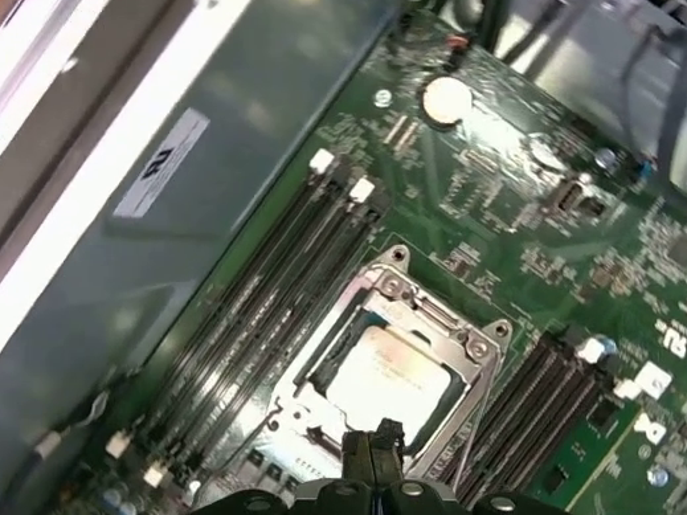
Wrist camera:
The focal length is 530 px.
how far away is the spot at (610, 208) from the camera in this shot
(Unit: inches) 9.1in
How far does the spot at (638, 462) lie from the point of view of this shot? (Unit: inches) 9.2in
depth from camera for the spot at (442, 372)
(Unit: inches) 8.9in
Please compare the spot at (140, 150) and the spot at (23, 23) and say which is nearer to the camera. the spot at (140, 150)
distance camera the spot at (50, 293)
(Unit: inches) 3.4in
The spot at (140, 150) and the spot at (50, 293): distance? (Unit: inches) 1.1in
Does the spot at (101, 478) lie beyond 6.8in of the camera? yes
